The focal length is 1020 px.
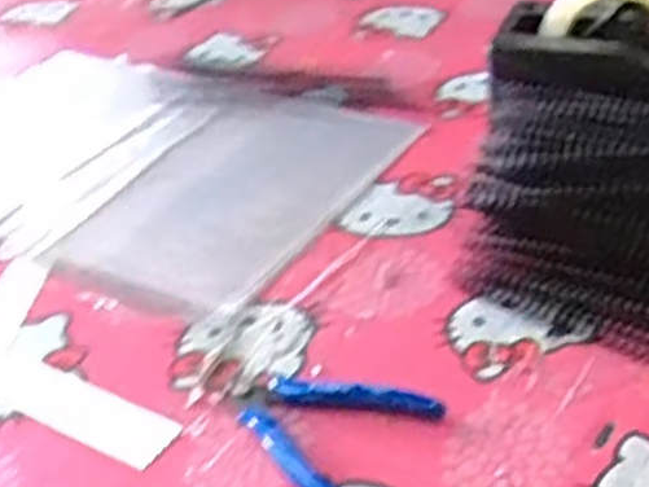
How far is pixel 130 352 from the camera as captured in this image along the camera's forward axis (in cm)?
60.5

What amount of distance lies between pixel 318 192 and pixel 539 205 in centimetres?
22.8

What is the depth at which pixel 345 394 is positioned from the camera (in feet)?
1.769

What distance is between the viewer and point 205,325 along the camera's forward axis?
612 mm

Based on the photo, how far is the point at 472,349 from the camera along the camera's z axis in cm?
57.0

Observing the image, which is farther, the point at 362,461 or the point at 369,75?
the point at 369,75

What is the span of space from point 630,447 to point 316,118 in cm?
39.5

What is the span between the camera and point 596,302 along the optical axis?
0.564 m

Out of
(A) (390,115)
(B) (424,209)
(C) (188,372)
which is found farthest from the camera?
(A) (390,115)

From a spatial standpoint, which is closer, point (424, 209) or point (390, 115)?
point (424, 209)

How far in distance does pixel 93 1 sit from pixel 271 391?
66.4 cm

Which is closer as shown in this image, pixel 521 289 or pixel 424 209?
pixel 521 289

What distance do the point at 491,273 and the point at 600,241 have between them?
69mm

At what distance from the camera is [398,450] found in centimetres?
51.7

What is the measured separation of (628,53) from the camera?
0.631 meters

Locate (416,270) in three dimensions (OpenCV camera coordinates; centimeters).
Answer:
(5.7, 1.6, 62.7)

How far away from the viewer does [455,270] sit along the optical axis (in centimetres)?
61.8

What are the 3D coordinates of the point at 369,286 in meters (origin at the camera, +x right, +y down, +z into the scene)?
(0.028, 0.026, 0.625)

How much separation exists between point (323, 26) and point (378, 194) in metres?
0.289

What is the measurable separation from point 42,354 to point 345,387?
0.640ft

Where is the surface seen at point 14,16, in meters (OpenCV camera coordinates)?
(-0.330, -0.243, 1.114)

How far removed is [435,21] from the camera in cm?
93.2

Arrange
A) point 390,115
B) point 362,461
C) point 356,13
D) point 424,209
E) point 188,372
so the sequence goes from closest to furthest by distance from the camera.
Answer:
point 362,461
point 188,372
point 424,209
point 390,115
point 356,13
